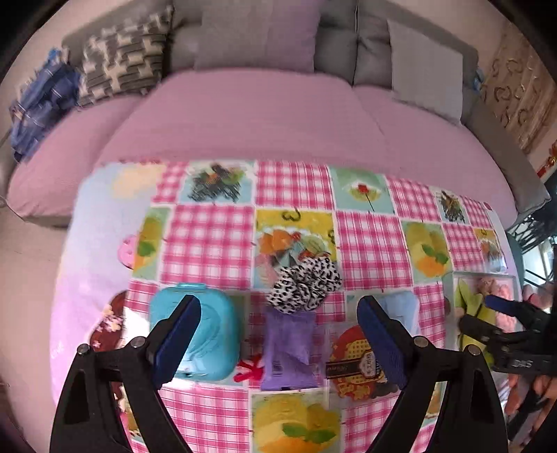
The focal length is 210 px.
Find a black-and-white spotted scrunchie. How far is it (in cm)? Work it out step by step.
Pixel: (303, 283)
Edge pixels: (267, 303), (337, 271)
Span in pixels = √((337 − 267)² + (303 − 271)²) = 77 px
Real span ≈ 8.7 cm
Depth = focal length × real span / span in pixels = 210 × 8.7 / 77 = 23.7 cm
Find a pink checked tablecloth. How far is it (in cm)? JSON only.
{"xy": [208, 240], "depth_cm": 28.4}
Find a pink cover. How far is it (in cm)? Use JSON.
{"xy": [250, 118], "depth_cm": 43.2}
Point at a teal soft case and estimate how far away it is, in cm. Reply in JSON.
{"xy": [205, 334], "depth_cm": 15.7}
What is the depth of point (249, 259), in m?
0.278
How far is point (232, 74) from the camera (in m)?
0.529
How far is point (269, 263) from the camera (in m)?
0.279
